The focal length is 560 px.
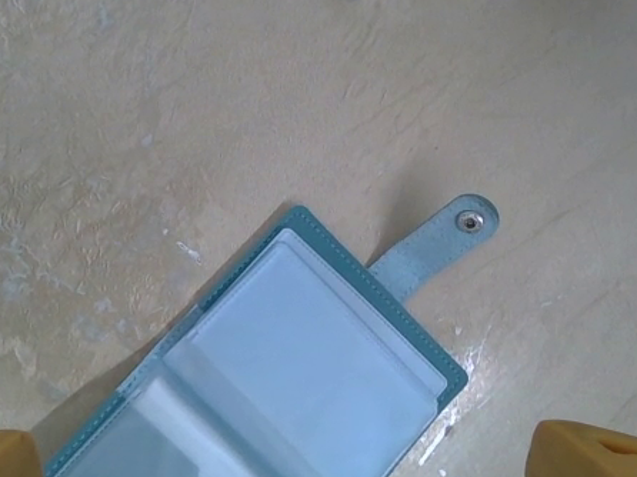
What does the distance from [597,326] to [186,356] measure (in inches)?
7.70

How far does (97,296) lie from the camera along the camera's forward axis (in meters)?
0.20

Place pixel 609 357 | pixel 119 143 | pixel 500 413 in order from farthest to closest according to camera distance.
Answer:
1. pixel 609 357
2. pixel 500 413
3. pixel 119 143

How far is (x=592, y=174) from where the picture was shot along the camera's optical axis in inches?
11.28

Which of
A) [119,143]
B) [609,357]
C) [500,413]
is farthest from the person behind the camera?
[609,357]

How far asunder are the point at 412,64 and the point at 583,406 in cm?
17.7

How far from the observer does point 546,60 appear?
0.941 ft

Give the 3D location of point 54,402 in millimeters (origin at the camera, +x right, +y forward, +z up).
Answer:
(-94, 190, -58)

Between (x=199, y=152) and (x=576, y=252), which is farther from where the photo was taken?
(x=576, y=252)

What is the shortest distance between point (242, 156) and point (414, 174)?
7.8 centimetres

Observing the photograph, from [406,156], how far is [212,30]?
0.10 metres

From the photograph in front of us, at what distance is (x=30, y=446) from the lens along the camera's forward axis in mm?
89

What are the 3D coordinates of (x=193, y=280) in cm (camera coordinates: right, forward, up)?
(-4.9, 21.3, -1.6)

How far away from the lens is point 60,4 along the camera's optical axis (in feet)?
0.69

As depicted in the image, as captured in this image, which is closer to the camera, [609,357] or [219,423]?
[219,423]

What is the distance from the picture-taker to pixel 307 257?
223 mm

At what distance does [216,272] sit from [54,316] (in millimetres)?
61

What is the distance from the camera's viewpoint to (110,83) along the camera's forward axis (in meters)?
0.21

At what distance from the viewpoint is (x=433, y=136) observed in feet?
0.85

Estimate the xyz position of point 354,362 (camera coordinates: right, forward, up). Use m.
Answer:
(0.014, 0.223, -0.049)

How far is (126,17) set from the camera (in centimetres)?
21.8

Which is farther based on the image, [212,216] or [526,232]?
[526,232]

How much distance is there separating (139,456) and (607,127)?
0.27 m
